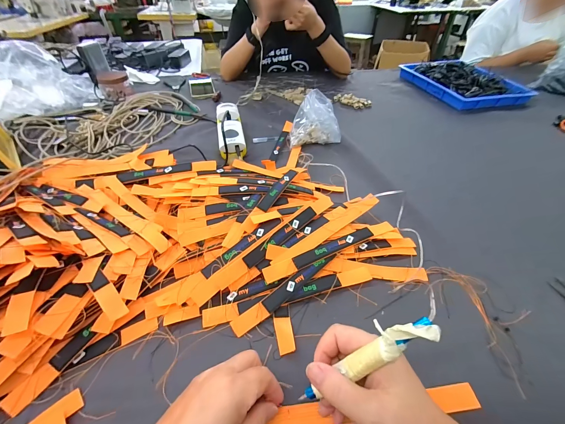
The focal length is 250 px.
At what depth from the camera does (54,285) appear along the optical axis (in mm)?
297

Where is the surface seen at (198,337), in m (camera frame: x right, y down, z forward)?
(-0.098, 0.147, 0.299)

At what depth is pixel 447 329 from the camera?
30.5 centimetres

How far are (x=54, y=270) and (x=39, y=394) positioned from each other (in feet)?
0.423

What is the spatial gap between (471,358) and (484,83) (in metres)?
0.919

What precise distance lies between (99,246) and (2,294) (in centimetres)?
9.9

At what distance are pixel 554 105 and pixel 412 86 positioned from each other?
0.416 m

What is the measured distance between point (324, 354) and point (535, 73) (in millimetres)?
1379

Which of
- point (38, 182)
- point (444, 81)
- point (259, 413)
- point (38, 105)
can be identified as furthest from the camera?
point (444, 81)

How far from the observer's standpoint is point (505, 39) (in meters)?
1.066

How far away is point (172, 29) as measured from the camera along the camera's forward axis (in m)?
2.172

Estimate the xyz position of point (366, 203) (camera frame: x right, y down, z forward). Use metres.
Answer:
(0.143, -0.015, 0.436)

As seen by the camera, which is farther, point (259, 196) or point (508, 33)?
point (508, 33)

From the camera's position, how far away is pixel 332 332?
0.749 feet

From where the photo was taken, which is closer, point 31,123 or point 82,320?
point 82,320

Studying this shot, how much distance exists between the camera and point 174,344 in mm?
293

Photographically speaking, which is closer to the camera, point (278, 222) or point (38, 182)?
point (278, 222)

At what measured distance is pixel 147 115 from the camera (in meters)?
0.719

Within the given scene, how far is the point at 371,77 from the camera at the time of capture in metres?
0.939

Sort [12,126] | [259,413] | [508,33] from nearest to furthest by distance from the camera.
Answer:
[259,413]
[12,126]
[508,33]

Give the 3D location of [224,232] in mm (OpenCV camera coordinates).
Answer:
(-88, 30, 384)

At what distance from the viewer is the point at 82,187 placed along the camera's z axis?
1.523ft
